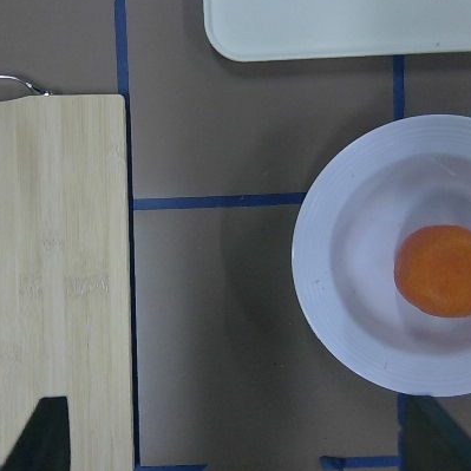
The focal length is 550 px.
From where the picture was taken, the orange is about 41.5 cm away.
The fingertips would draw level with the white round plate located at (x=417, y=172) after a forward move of 31.5 cm.
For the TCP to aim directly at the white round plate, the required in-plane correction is 17.9 cm right and 5.7 cm up.
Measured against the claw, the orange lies right.
